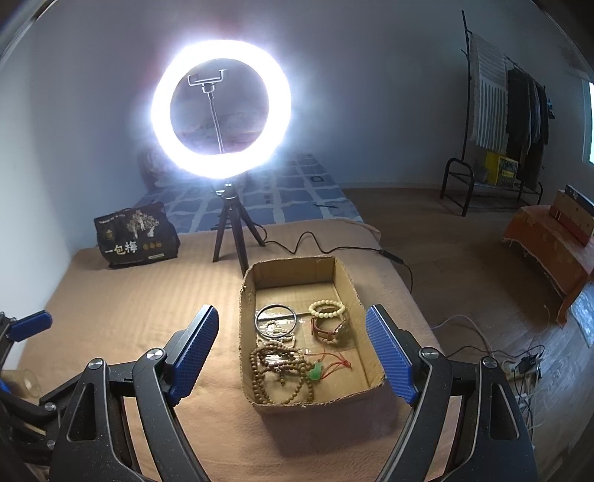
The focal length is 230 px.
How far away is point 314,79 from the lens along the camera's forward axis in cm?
128.6

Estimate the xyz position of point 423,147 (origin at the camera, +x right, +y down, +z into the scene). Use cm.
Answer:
(111.1, -84.4, 157.8)

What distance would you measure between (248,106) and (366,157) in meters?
1.538

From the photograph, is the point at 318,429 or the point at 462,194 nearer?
the point at 318,429

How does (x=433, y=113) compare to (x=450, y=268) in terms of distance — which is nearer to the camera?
(x=450, y=268)

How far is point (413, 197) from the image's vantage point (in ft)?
5.308

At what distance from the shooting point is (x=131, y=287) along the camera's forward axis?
1.480ft

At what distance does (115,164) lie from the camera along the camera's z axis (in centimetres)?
78.3

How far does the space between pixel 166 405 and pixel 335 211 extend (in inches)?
28.80

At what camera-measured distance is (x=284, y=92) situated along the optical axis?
0.998 feet

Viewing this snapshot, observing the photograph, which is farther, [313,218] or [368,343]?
[313,218]

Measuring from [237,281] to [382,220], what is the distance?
1109 millimetres

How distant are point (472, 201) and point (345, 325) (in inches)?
80.25

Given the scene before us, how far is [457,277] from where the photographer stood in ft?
2.844

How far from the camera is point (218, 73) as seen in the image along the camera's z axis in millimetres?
284

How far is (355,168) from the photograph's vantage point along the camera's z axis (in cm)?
168.3

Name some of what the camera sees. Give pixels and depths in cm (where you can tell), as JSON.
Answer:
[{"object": "brown-strap watch", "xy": [334, 333], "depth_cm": 32.5}, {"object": "dark bangle", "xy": [276, 321]}, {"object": "black printed bag", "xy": [136, 237], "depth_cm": 49.6}, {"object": "cream bead bracelet", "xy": [327, 309]}, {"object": "wooden floor", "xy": [464, 252], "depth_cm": 101.3}, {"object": "shallow cardboard box", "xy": [343, 282], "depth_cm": 39.0}]

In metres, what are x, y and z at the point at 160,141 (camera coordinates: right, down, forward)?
(-0.253, -0.201, 0.352)
